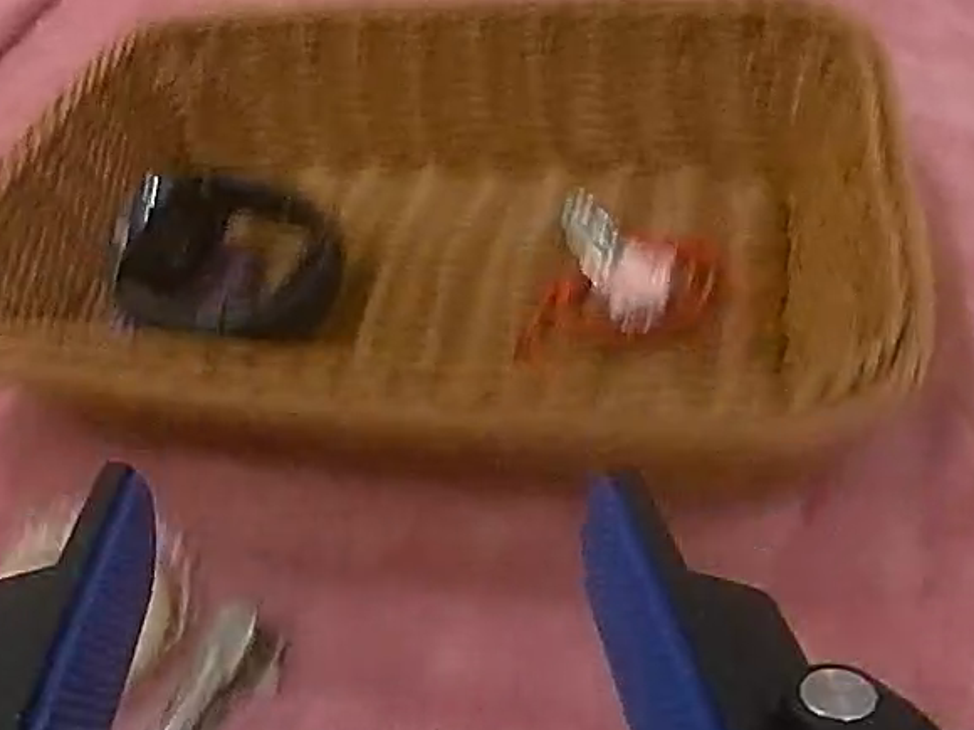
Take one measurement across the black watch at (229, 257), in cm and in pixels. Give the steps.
Physical size: about 7.0 cm
Edge pixels: (113, 242), (344, 272)
Size in pixels = sqrt((344 - 113)^2 + (272 - 242)^2) = 233 px
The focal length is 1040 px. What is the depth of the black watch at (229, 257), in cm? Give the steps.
Distance = focal length * physical size / size in pixels = 1040 * 7.0 / 233 = 31.2 cm
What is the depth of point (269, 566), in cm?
26.9
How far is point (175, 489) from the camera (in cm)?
29.6
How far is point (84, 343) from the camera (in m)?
0.260
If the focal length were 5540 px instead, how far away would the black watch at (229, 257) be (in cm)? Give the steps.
Distance = focal length * physical size / size in pixels = 5540 * 7.0 / 233 = 166.4 cm
